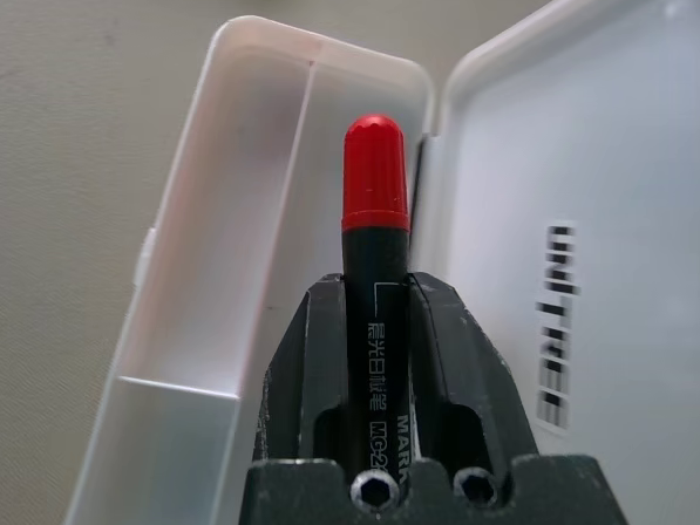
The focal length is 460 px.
Between the surface at (x=208, y=127) and the surface at (x=675, y=345), what's the distance?
Approximately 15 centimetres.

From this vantage point, how far off is the surface at (x=41, y=369)?
Approximately 15 centimetres.

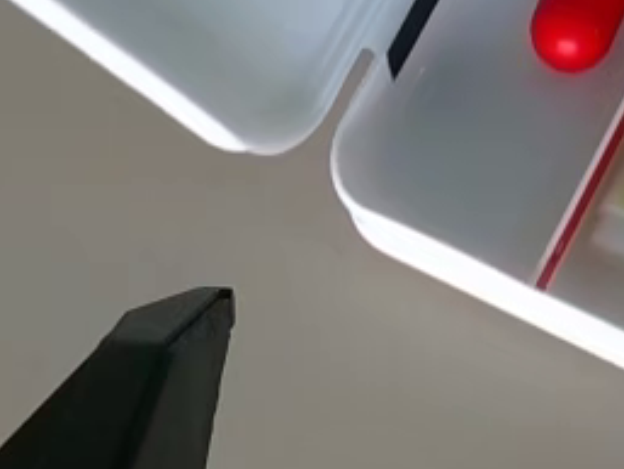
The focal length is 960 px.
Between the surface at (x=98, y=139) and the surface at (x=513, y=319), what's the distance?
Approximately 10 centimetres.

From this vantage point, how far off is the surface at (x=508, y=261)?
Approximately 18 centimetres.

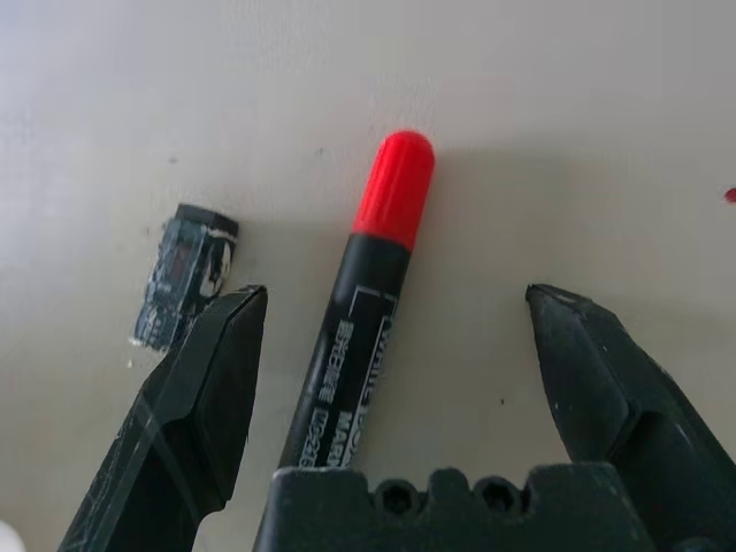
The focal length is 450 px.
Between the surface at (x=482, y=144) and the surface at (x=81, y=485), what's the distance?
Approximately 17 centimetres.

From this vantage point, how far off is the surface at (x=114, y=429)?
Approximately 15 centimetres.

